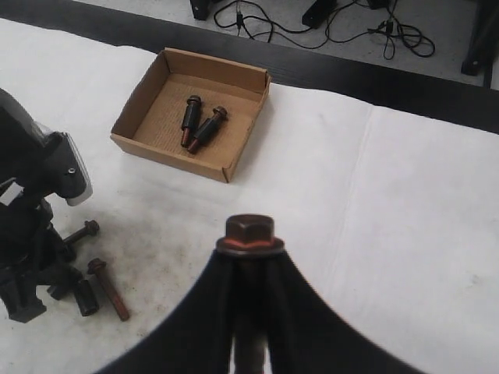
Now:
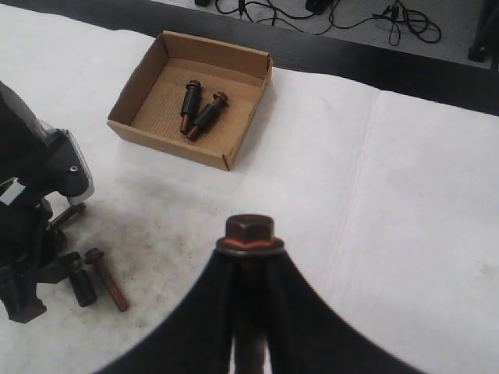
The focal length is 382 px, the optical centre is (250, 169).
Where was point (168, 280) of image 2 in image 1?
[169, 290]
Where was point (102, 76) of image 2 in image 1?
[105, 91]
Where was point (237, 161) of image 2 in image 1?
[236, 174]
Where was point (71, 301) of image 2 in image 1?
[73, 310]
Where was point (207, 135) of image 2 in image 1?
[206, 149]
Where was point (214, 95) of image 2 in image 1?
[214, 109]
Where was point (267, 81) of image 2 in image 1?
[265, 96]
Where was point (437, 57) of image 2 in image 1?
[430, 71]
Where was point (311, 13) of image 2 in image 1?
[308, 27]
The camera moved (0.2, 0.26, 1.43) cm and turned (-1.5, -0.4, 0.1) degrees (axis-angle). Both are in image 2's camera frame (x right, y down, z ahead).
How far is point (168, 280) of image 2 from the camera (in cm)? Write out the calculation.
Match in image 1: (169, 290)
Lens distortion: small
Without the rotation = (169, 290) rotated by (1.5, 0.4, -0.1) degrees = (173, 279)
Shift in x = 173 - 168 = 5 px, too small to triangulate
Depth by eye: about 40.4 cm
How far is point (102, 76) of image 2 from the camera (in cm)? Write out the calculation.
Match in image 1: (105, 91)
Lens distortion: small
Without the rotation = (105, 91) rotated by (1.5, 0.4, -0.1) degrees = (107, 81)
Shift in x = 107 - 102 = 5 px, too small to triangulate
Depth by eye: about 53.6 cm
